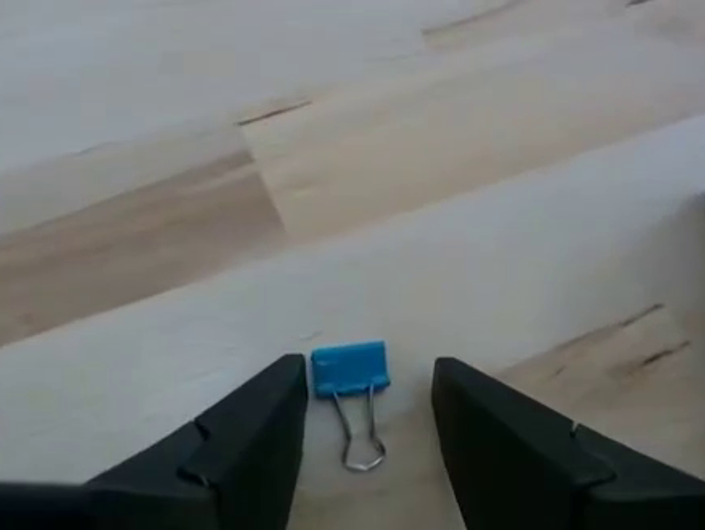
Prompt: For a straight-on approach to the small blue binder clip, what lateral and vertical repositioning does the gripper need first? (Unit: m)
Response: left 0.003, up 0.005

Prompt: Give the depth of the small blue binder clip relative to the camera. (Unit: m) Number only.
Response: 0.106

